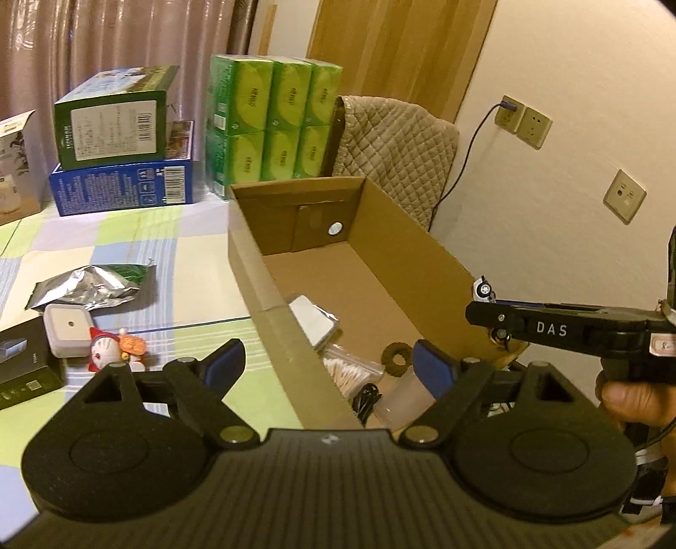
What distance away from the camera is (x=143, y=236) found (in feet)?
1.440

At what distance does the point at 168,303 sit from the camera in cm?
36.9

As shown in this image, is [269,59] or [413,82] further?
[413,82]

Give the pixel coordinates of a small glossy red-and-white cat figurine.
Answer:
[113,355]

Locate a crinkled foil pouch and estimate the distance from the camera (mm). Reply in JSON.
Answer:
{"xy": [89, 286], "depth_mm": 311}

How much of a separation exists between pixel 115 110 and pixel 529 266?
935 mm

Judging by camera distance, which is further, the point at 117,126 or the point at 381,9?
the point at 381,9

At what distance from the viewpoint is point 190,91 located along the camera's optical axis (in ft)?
3.771

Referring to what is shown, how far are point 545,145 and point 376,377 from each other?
68.0cm

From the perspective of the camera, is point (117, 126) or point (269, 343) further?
point (117, 126)

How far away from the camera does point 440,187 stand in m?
0.907

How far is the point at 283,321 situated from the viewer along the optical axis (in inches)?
10.45

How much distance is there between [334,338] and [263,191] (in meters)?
0.207

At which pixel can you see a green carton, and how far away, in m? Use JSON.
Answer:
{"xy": [113, 118], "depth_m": 0.361}

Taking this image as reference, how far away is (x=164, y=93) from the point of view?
373 mm

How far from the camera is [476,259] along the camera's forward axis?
858 millimetres

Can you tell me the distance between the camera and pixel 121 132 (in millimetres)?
383

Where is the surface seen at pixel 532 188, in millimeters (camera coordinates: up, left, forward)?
(198, -507, 656)

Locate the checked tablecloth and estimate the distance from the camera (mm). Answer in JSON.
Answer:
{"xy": [126, 257], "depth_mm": 401}

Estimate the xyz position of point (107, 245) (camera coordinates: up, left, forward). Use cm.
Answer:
(3.6, 34.7, 40.5)

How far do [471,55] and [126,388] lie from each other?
99.9 cm
